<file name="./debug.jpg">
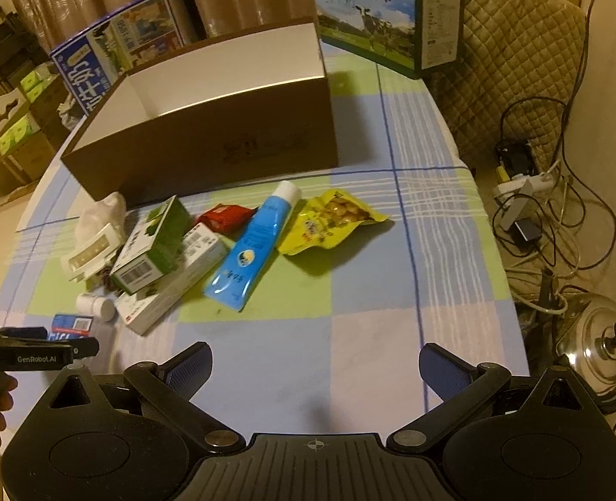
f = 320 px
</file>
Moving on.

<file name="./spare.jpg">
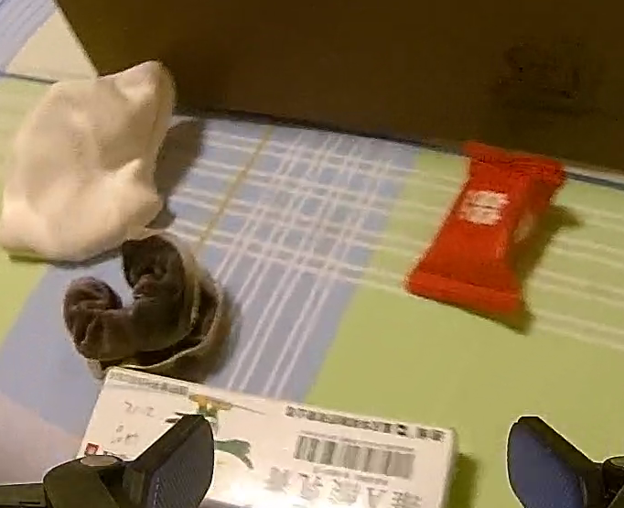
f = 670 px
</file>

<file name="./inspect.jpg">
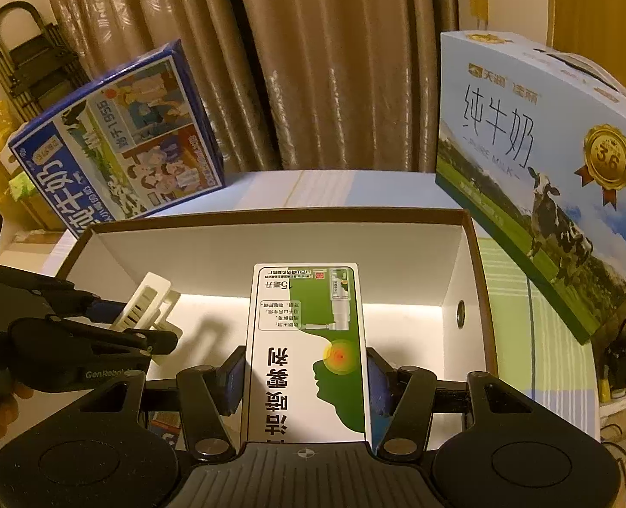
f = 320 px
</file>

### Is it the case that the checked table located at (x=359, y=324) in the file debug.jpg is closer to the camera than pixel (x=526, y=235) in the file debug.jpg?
yes

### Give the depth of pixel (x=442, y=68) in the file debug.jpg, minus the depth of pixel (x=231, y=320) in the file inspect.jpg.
16.0 centimeters

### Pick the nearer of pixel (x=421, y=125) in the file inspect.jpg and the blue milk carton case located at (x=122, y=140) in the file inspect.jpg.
the blue milk carton case located at (x=122, y=140) in the file inspect.jpg

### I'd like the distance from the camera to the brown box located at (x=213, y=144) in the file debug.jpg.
32.7 centimeters

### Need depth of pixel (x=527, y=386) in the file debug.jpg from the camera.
6.9 centimeters

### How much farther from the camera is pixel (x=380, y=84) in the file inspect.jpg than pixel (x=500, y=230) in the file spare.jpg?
89.2 centimeters

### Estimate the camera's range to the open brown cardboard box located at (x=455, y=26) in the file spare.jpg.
23.6 centimeters

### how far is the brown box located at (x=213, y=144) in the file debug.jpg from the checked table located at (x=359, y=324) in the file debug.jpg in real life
23.9 centimeters

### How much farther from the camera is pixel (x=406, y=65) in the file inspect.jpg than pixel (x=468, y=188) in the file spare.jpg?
70.6 centimeters

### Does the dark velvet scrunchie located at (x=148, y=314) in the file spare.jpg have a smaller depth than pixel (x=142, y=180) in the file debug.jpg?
yes

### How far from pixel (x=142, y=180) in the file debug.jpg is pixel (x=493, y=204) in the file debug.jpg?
72.3 centimeters

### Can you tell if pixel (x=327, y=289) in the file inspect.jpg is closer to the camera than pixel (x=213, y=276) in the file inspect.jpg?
yes

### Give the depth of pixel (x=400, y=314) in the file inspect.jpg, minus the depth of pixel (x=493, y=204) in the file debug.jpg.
-39.4 centimeters

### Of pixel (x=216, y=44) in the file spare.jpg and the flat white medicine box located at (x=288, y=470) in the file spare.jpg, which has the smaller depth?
the flat white medicine box located at (x=288, y=470) in the file spare.jpg

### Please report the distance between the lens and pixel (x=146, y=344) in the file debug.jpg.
27.8 centimeters

